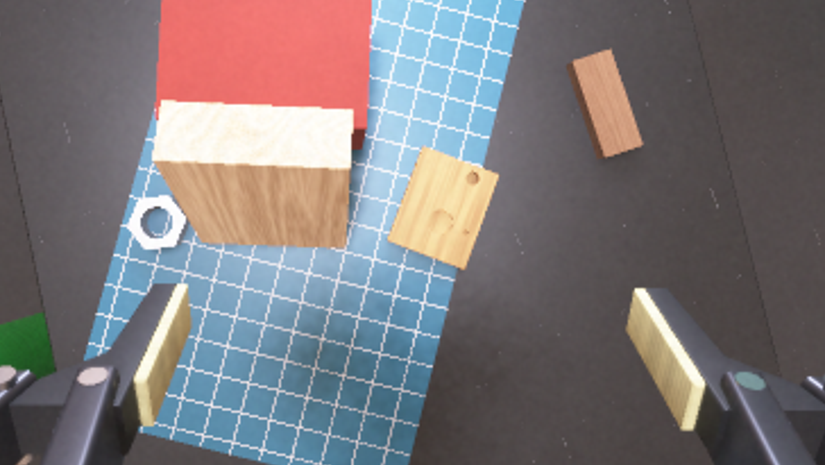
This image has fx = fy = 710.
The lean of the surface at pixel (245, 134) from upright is 72 deg.
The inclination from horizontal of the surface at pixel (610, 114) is 0 deg.
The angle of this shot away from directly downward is 6 deg.
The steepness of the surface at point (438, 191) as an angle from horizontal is 0 deg.
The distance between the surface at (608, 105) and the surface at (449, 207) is 6 in.
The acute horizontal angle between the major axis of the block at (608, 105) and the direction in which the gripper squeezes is 71 deg.
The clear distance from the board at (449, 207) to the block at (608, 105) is 3 in.
